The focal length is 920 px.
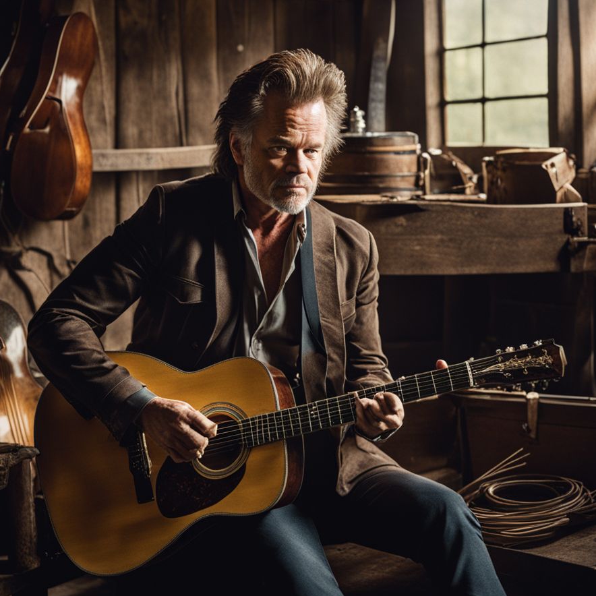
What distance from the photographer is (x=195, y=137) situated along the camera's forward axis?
208 inches

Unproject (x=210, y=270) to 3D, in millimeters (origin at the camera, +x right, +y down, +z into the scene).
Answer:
(-254, -81, 2661)

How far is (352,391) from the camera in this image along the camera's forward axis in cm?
258

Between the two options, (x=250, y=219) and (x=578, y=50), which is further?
(x=578, y=50)

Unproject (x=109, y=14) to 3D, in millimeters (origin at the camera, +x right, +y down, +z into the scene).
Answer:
(-1018, -1532, 4960)

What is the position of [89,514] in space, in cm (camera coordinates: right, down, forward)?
(-56, 58, 249)

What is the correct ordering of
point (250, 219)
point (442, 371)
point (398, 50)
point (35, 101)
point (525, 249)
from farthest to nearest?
point (398, 50)
point (35, 101)
point (525, 249)
point (250, 219)
point (442, 371)

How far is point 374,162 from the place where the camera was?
3.98 meters

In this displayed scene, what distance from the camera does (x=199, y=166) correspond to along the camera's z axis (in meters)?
5.28

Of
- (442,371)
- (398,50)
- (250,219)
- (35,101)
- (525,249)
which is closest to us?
(442,371)

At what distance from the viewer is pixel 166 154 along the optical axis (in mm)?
5101

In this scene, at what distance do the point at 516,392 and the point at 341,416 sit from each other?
4.10 feet

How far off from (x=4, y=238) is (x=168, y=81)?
1.27m

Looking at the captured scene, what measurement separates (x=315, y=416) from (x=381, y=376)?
0.41 m

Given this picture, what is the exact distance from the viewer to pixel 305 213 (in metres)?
2.73

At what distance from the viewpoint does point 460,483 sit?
3714 mm

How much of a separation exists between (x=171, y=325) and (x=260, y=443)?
47 cm

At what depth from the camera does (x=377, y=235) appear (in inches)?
144

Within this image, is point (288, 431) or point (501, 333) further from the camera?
point (501, 333)

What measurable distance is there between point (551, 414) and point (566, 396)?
0.73 ft

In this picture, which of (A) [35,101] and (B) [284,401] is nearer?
(B) [284,401]

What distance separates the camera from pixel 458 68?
4.98m

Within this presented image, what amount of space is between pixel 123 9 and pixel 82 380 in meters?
3.10
